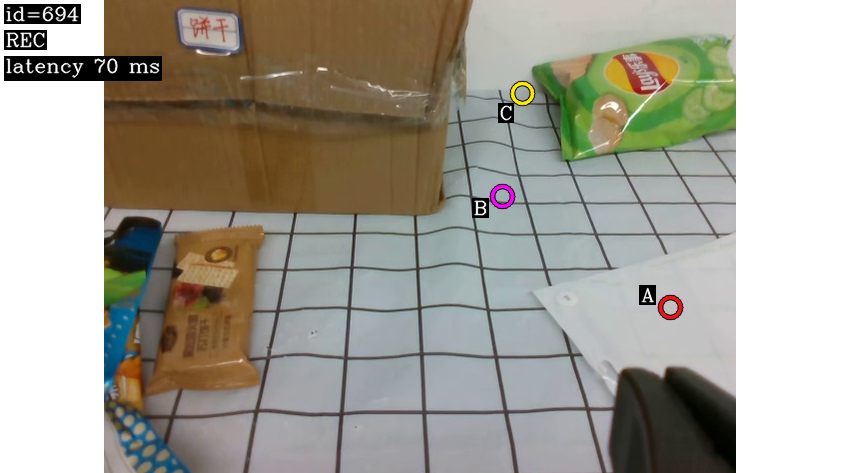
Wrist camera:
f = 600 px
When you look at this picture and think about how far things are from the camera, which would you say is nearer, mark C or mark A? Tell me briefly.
It looks like mark A is nearer.
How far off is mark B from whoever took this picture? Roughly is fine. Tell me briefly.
Around 21 inches.
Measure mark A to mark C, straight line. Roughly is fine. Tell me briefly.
About 12 inches apart.
